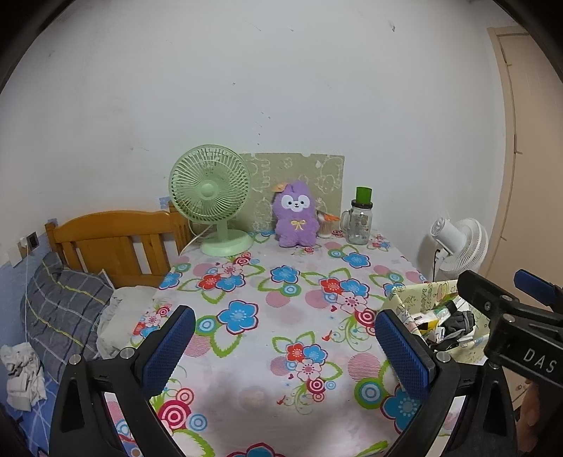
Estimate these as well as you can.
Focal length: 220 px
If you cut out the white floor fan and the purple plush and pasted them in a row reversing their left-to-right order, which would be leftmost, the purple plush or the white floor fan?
the white floor fan

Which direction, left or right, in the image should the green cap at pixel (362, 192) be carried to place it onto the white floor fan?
right

